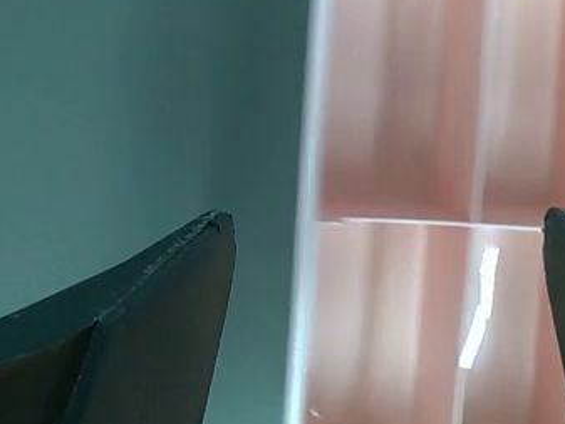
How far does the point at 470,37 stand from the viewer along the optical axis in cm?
27.1

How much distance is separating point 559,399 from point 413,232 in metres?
0.11

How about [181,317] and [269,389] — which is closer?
[181,317]

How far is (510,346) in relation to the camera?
313mm

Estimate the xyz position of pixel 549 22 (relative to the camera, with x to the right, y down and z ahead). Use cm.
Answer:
(12.5, -8.8, 28.6)

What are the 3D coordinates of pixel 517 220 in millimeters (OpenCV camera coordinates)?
(108, 4, 293)

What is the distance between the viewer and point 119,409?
9.6 cm

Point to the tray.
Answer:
[312, 74]

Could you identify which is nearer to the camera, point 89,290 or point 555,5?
point 89,290

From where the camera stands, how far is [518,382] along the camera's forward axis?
31.6 cm

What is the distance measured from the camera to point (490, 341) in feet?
1.02

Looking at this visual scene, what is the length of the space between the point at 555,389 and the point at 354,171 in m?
0.15

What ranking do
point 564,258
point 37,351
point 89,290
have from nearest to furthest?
point 37,351 < point 89,290 < point 564,258

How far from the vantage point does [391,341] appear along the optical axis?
31.0cm

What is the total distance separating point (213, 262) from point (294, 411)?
98mm

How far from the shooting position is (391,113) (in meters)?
0.29

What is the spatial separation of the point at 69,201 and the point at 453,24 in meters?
0.18

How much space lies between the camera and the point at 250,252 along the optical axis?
0.30 m
